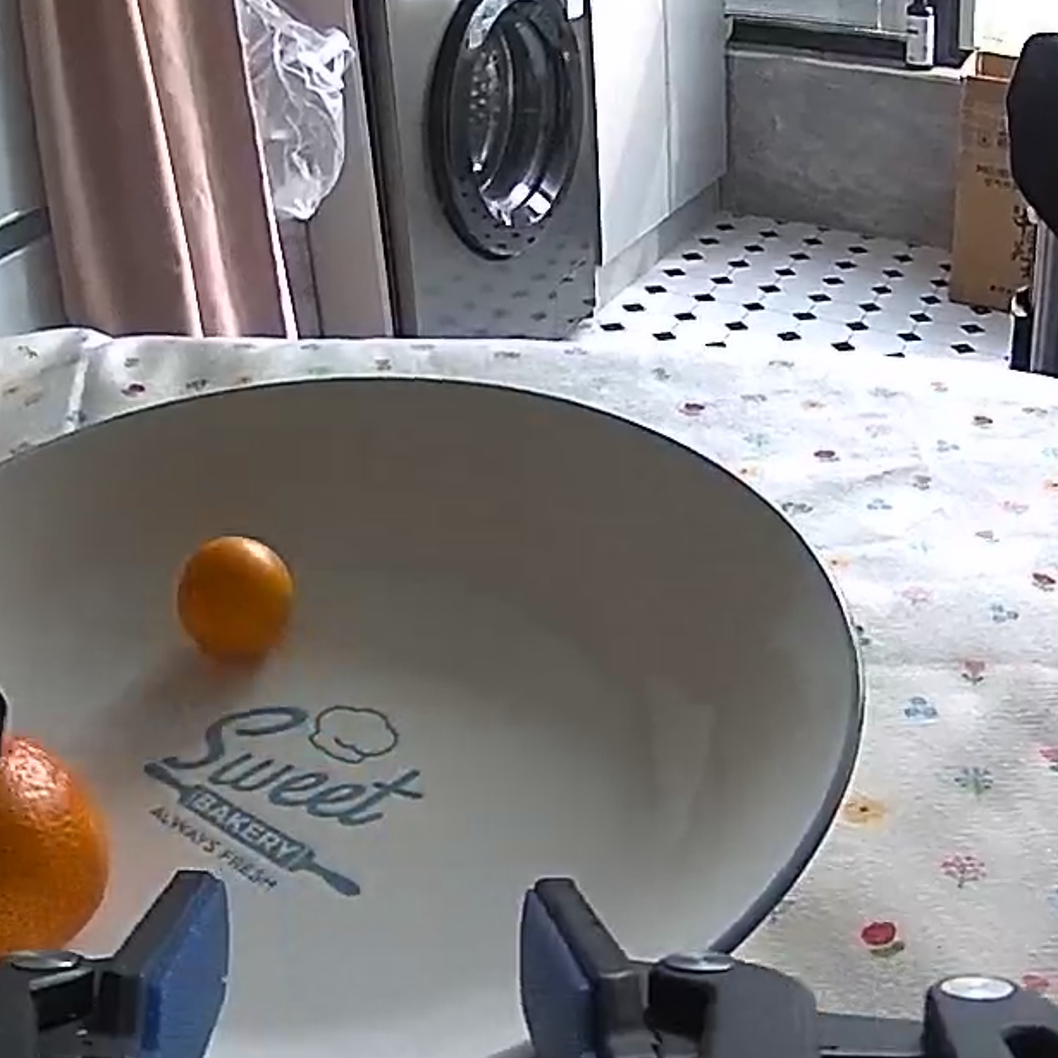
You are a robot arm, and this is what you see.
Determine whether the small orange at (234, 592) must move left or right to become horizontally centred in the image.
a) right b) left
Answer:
a
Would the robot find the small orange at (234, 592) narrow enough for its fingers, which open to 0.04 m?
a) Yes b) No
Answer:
a
